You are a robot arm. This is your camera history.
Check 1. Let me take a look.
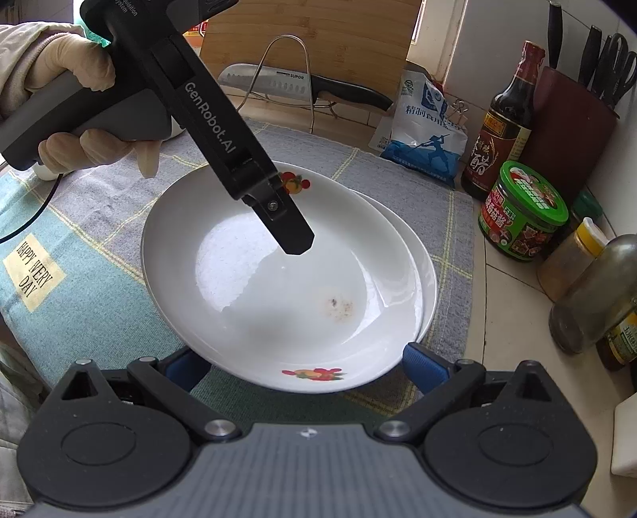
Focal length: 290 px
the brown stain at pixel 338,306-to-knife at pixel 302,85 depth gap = 22.0 cm
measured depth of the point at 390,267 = 18.6 cm
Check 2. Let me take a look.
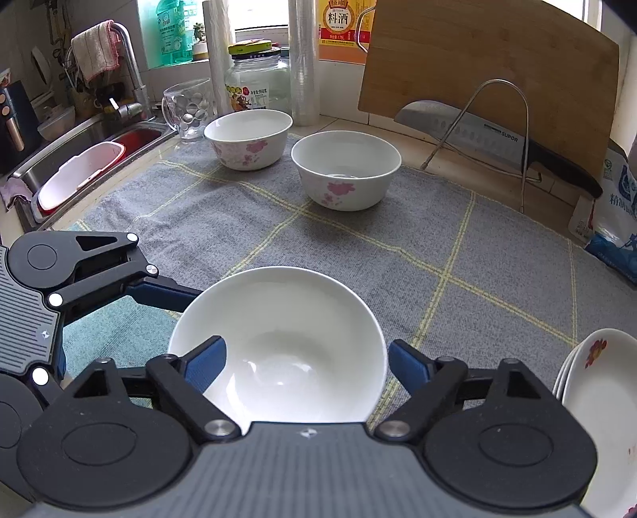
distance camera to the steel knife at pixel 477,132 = 29.3 cm
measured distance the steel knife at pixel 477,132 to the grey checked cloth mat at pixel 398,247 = 20.3 cm
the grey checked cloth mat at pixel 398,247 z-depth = 25.7 cm
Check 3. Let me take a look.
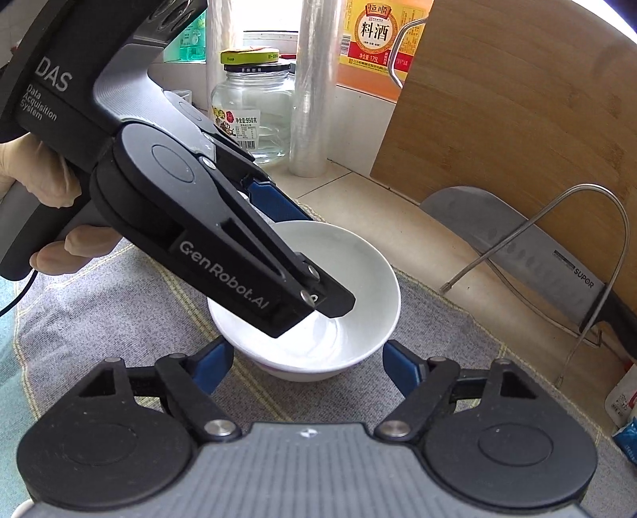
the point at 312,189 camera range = 33.4 cm
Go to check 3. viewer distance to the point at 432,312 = 22.1 cm
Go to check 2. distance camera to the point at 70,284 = 11.1 cm
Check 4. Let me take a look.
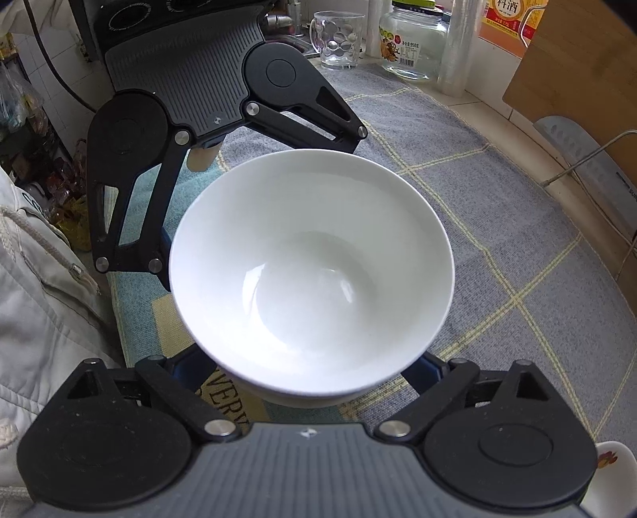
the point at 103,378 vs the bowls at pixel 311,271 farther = the bowls at pixel 311,271
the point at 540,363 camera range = 16.4 cm
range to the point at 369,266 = 13.7 cm
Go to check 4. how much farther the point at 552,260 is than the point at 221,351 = 12.3 cm
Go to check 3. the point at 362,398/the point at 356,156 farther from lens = the point at 356,156
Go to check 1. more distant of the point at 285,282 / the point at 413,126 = the point at 413,126
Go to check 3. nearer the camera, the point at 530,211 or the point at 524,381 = the point at 524,381
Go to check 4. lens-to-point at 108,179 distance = 10.9 cm
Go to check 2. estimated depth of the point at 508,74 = 24.1 cm
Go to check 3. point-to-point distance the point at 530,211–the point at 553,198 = 2.4 cm
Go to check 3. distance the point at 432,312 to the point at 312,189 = 19.5 cm
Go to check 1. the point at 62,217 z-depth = 25.4 cm
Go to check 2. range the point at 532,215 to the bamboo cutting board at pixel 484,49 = 22.4 cm
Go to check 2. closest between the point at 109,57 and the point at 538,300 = the point at 538,300
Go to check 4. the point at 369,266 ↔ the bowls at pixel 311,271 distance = 2.8 cm
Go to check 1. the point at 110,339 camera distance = 18.0 cm
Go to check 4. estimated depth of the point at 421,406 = 6.5 cm
